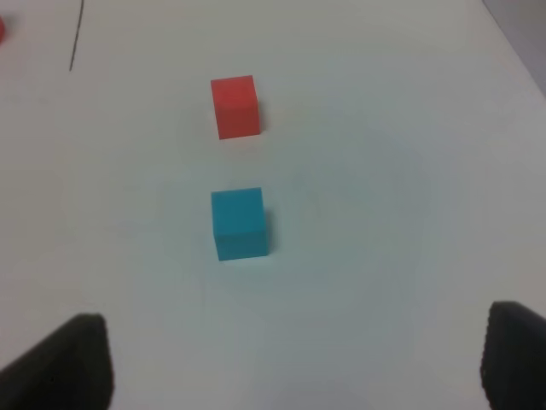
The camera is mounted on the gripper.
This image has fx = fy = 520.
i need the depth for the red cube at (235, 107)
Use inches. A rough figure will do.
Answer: roughly 19 in
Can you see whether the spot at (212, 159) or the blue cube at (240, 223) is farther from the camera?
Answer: the spot at (212, 159)
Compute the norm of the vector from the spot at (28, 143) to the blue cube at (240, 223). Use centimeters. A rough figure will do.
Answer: roughly 26 cm
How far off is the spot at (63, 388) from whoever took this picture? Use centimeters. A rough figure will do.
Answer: roughly 9 cm
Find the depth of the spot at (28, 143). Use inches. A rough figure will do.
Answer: roughly 20 in
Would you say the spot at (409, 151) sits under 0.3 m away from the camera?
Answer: no
